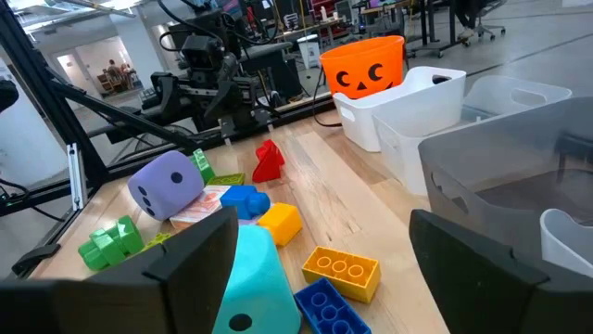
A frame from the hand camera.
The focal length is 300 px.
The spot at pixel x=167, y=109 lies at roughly 50.0 centimetres from the camera.
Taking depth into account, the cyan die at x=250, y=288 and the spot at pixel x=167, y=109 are 39.8 centimetres apart.
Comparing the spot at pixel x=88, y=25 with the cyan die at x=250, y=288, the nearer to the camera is the cyan die at x=250, y=288.
